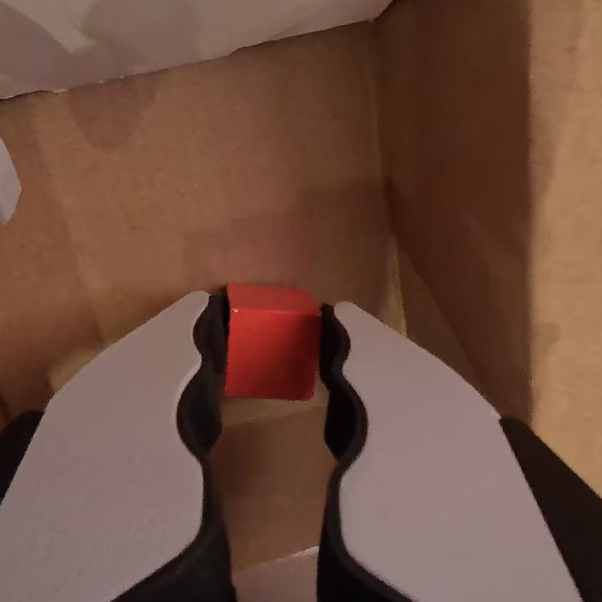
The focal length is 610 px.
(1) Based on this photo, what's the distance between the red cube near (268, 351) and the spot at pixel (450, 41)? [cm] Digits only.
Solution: 6.6
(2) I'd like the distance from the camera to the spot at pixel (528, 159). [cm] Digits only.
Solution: 10.0
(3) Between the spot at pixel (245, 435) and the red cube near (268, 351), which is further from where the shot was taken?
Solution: spot at pixel (245, 435)
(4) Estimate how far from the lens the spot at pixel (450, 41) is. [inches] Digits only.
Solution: 4.4
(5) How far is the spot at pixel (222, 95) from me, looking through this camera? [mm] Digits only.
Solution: 136
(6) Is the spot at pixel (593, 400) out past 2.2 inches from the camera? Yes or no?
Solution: Yes.
